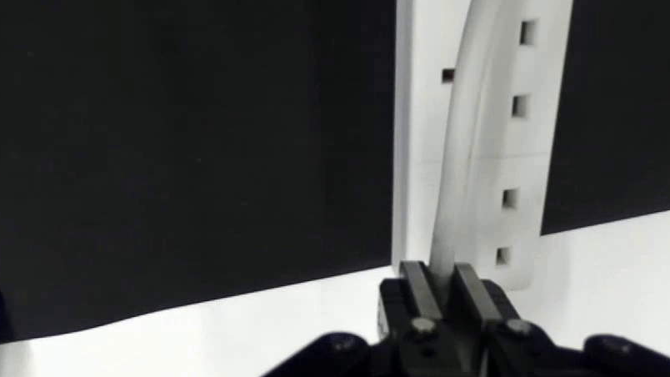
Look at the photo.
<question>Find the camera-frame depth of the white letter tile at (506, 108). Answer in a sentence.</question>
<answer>I'd need a view that shows the white letter tile, and this one doesn't.</answer>
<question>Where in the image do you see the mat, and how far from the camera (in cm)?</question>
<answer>(134, 116), 19.1 centimeters</answer>
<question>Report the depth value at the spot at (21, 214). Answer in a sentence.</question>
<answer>Along the camera's viewing axis, the spot at (21, 214) is 19.6 centimeters out.</answer>
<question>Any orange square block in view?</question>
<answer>no</answer>
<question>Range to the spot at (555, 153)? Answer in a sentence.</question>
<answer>By my estimate, the spot at (555, 153) is 22.3 centimeters from the camera.</answer>
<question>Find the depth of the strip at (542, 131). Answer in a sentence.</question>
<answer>The strip at (542, 131) appears at a camera distance of 19.1 centimeters.</answer>
